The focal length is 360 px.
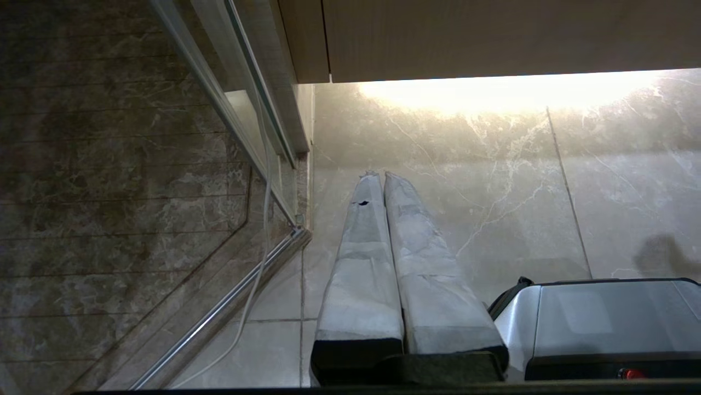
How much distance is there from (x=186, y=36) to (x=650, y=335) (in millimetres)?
616

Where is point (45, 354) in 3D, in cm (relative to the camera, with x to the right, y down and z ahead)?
(-55.3, 26.7, 66.3)

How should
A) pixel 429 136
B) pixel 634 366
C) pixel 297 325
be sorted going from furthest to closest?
1. pixel 429 136
2. pixel 297 325
3. pixel 634 366

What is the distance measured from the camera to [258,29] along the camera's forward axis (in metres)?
0.46

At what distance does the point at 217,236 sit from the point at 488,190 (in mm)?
587

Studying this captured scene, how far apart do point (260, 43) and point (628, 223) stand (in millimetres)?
802

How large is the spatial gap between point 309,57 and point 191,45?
1.081ft

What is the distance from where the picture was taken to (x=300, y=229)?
71.5cm

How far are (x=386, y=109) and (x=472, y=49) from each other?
11.93 inches

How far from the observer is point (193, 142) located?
0.81 meters

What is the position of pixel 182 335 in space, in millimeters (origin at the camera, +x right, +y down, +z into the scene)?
(-300, 233, 658)

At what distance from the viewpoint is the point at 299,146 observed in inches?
29.60

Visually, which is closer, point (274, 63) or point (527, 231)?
point (274, 63)

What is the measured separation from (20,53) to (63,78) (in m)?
0.16

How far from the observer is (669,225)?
0.73 m

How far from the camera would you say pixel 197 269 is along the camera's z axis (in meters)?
0.70

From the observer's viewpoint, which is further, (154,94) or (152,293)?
(154,94)

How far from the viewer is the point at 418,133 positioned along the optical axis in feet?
2.73

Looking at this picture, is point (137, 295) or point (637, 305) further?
point (137, 295)

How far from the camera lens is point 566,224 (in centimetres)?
74.4

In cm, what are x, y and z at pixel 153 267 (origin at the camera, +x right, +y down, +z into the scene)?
(-38.0, 11.6, 70.6)

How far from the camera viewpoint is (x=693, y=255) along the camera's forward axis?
71.4 cm

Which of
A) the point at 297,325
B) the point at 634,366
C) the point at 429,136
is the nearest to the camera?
the point at 634,366
